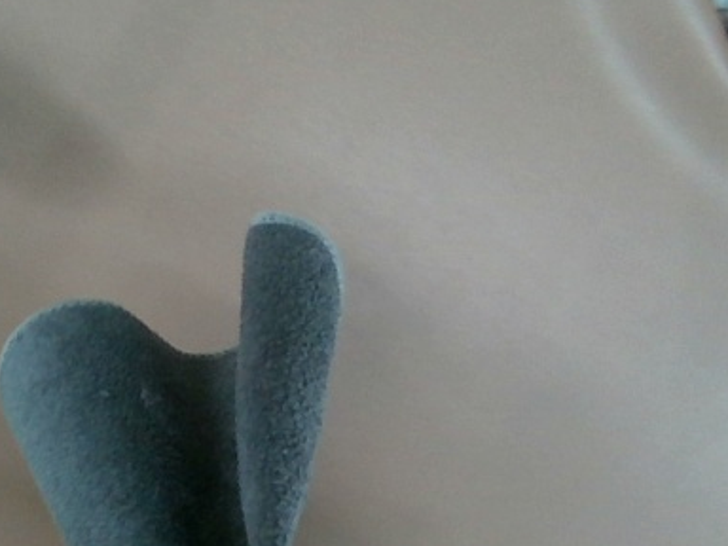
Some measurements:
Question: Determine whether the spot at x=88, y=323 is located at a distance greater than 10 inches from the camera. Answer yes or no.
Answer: no

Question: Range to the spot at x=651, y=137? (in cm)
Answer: 53.7 centimetres

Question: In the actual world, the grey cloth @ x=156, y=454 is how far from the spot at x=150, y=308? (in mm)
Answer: 295 millimetres

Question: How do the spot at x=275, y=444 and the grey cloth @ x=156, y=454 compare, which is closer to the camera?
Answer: the spot at x=275, y=444

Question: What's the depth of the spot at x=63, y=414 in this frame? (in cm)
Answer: 17.4 centimetres

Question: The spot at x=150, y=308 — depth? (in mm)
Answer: 455 millimetres

